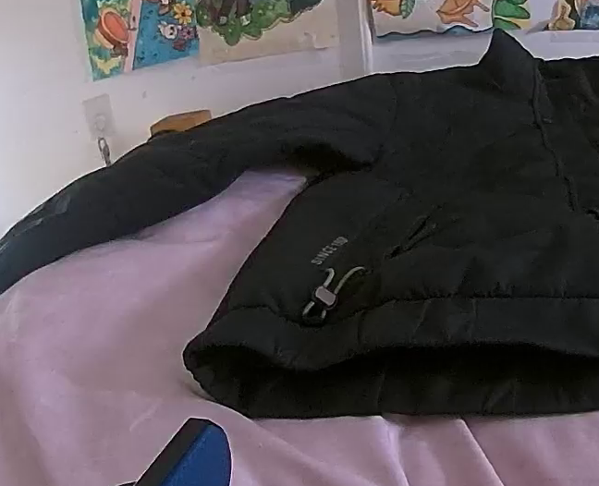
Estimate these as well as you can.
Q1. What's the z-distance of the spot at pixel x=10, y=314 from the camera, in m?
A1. 0.353 metres from the camera.

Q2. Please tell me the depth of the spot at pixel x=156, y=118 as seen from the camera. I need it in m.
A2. It's 1.075 metres away.

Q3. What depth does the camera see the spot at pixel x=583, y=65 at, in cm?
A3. The depth is 73.6 centimetres.

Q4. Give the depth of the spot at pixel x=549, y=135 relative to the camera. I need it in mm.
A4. The depth is 621 millimetres.

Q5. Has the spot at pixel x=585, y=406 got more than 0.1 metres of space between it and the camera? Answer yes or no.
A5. Yes.

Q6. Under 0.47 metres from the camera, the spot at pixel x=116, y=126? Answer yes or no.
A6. No.

